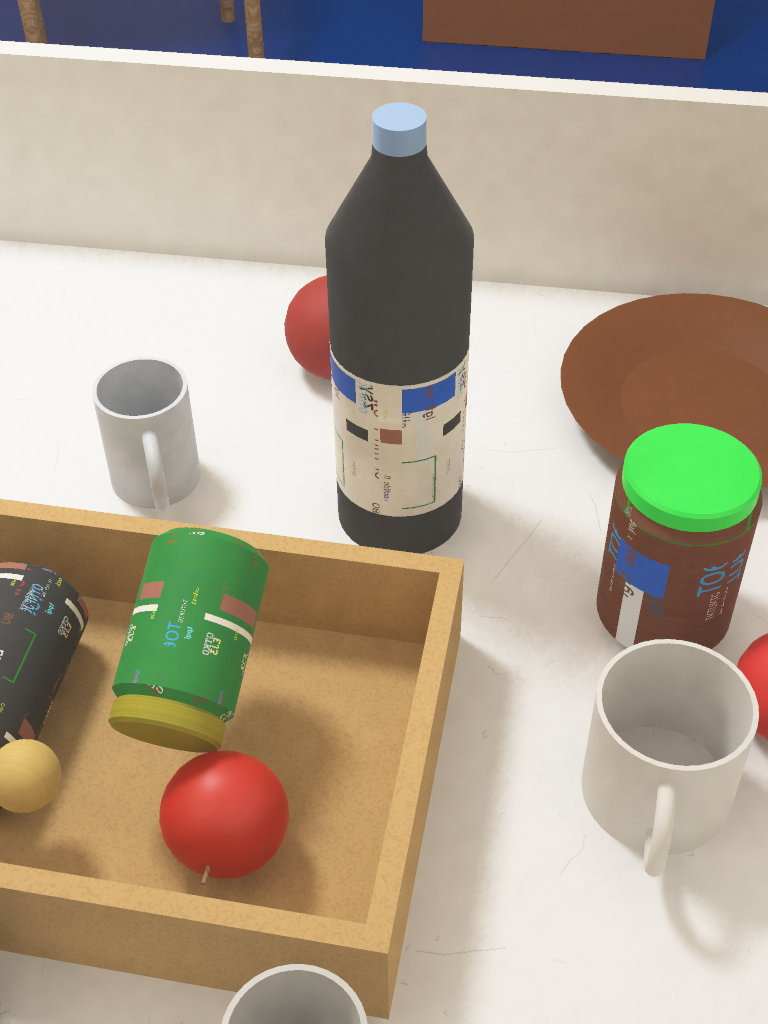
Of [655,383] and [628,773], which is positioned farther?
[655,383]

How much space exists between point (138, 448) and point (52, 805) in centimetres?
25.3

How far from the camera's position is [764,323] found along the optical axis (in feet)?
3.556

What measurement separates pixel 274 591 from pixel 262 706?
0.243 ft

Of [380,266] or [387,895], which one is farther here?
[380,266]

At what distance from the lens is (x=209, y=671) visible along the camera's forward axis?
0.739 m

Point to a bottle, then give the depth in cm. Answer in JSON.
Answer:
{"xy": [399, 342], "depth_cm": 80.4}

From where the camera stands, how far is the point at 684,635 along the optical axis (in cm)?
85.1

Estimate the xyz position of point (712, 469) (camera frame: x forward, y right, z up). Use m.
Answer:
(0.805, 0.194, 0.025)

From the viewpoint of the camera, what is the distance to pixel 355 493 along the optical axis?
91.2 centimetres

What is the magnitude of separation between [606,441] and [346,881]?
1.266 ft

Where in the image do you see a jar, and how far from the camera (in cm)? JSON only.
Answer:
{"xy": [678, 536], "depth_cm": 79.2}

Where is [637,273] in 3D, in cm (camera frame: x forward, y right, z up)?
(112.7, 20.9, 19.7)

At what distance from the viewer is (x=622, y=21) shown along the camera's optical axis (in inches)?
103.28

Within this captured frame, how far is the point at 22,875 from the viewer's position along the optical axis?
691mm

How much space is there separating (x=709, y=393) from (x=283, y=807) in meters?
0.498

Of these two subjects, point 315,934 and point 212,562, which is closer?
point 315,934

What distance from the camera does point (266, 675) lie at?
34.13 inches

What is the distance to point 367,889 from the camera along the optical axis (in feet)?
2.503
